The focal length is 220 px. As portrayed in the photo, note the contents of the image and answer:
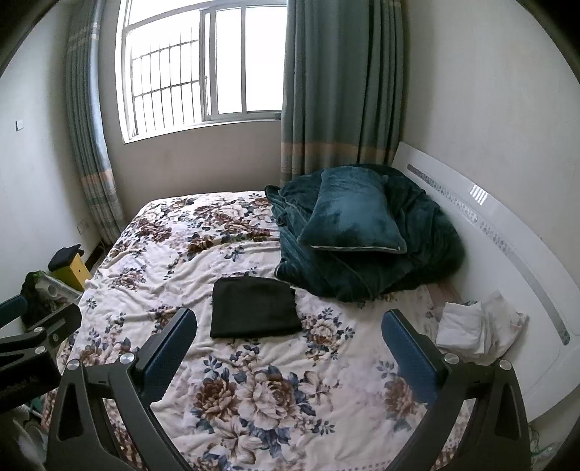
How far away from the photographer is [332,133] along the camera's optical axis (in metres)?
1.466

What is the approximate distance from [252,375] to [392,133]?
1.808m

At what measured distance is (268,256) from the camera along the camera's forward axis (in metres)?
1.051

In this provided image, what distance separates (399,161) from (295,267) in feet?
3.999

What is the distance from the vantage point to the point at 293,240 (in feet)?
3.471

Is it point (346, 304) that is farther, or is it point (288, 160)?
point (288, 160)

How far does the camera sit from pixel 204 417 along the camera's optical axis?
0.474 m

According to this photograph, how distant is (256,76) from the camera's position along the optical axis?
135.4 centimetres

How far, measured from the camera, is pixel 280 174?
175.3 centimetres

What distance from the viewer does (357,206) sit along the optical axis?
0.911 metres

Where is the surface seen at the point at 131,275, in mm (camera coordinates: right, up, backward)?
(-788, -150, -905)

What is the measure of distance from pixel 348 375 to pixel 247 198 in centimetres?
122.8

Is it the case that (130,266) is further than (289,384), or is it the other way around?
(130,266)

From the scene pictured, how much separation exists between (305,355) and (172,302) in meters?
0.568

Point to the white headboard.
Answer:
(508,232)

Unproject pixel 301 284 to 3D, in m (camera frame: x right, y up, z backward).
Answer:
(0.055, -0.162, -0.920)

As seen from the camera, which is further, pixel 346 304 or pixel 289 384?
pixel 346 304

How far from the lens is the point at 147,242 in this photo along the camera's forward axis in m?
1.106
